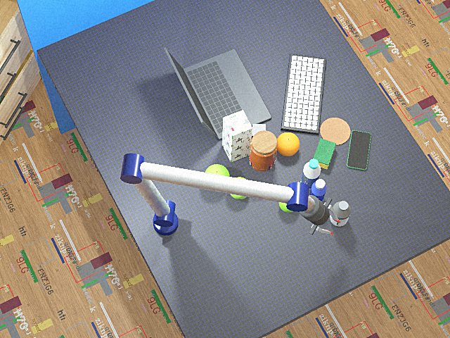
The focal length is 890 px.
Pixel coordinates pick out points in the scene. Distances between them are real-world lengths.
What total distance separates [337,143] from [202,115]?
0.47 metres

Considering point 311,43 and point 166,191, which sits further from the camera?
point 311,43

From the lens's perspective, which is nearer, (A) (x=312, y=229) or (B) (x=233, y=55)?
(A) (x=312, y=229)

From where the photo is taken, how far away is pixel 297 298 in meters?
2.81

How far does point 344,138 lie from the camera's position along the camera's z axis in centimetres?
304.3

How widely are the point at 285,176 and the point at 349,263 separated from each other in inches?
14.26

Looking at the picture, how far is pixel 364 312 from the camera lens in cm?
346.8

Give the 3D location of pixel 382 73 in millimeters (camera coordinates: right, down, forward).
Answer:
(689, -417, 3915)

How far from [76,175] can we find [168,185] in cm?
83.9

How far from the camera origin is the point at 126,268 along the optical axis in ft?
11.56

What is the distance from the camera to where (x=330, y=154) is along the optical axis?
2979mm

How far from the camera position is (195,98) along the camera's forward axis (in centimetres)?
299.6

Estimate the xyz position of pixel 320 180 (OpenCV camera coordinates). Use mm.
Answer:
(304, 37, 2854)

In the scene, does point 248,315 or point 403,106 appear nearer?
point 248,315

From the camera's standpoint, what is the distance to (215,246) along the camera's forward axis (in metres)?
2.88

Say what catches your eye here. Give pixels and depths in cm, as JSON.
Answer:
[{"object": "bottle", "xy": [311, 172], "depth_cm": 285.8}, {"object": "coaster", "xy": [335, 130], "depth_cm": 305.5}]

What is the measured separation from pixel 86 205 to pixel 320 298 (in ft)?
3.99

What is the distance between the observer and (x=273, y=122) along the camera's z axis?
120.75 inches
